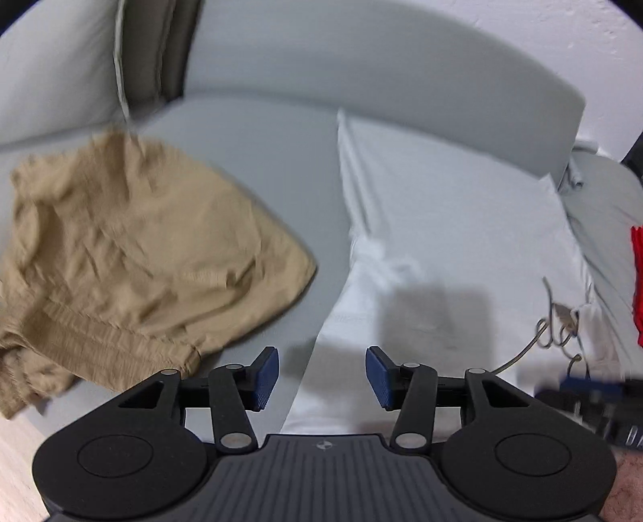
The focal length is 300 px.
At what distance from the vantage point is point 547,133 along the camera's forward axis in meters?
0.480

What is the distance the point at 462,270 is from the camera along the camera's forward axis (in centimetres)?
28.2

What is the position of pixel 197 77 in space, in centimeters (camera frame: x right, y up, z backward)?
(-26.8, 41.7, -47.9)

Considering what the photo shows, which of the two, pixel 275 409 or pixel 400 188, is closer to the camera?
pixel 275 409

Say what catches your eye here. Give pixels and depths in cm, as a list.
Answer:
- grey fabric sofa seat [257, 161]: 34.9 cm
- crumpled tan woven garment [133, 249]: 21.1 cm

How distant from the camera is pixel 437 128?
0.521 m

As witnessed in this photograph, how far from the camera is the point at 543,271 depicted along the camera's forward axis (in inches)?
12.34

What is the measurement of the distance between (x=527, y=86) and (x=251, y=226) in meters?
0.633

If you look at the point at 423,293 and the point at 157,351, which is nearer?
the point at 157,351

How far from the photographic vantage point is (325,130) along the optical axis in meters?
0.409

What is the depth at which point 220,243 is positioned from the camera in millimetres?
232

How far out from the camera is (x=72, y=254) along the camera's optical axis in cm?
18.9

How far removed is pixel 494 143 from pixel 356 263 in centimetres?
50.5

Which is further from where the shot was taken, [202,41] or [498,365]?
[202,41]

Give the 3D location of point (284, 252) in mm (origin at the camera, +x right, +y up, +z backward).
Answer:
(-35, 22, -248)

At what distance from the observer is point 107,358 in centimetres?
15.5

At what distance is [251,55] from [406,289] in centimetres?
53.7

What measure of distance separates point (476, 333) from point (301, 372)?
0.153 metres
